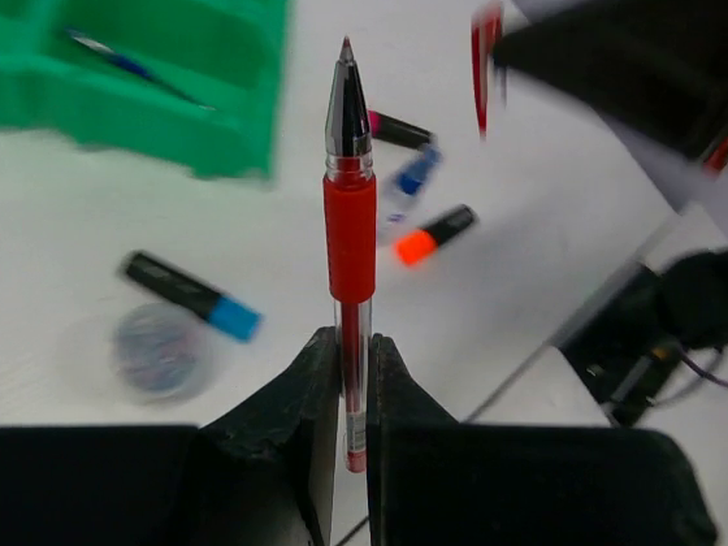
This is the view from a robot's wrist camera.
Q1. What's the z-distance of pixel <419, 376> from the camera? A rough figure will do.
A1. Roughly 0.44 meters.

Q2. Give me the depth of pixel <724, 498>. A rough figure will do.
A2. Roughly 0.53 meters.

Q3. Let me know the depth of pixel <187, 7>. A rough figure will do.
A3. Roughly 0.41 meters.

